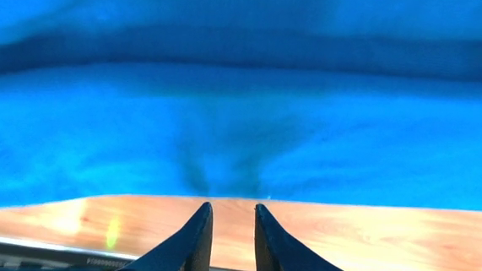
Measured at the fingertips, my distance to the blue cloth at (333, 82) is 7.9 cm.
